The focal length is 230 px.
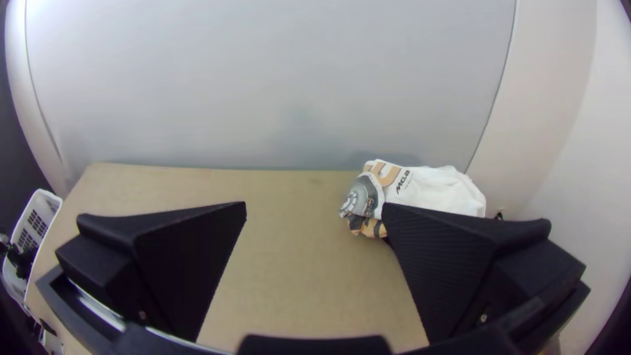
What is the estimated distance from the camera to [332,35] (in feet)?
1.48

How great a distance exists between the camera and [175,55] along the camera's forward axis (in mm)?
434

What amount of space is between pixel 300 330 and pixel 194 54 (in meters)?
0.60

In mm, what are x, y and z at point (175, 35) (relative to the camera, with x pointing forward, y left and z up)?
(404, 332, 271)

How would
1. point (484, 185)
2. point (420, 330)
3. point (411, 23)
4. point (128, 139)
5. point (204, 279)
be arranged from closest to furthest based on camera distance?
1. point (204, 279)
2. point (420, 330)
3. point (411, 23)
4. point (128, 139)
5. point (484, 185)

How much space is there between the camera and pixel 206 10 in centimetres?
38.5

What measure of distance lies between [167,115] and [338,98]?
46.6cm

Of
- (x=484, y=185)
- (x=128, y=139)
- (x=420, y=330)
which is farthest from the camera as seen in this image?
(x=484, y=185)

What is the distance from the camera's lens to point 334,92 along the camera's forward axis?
533 mm

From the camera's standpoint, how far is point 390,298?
325mm

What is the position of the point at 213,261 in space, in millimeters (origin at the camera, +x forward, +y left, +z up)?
(73, 39, -43)

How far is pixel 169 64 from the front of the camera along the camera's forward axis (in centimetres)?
44.3

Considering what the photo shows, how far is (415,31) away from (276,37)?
1.069 feet

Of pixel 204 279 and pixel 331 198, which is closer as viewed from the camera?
pixel 204 279

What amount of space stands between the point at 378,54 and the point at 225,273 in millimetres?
569

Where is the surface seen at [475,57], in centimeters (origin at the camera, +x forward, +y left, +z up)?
(48.1, -45.1, 26.4)

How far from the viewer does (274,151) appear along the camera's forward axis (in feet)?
2.03

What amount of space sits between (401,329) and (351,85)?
0.53 m

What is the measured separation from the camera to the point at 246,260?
383 mm

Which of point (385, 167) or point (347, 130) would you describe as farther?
point (347, 130)

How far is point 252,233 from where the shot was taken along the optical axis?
0.44 metres

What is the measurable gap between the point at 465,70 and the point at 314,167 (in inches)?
20.91

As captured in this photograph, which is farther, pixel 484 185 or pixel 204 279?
pixel 484 185
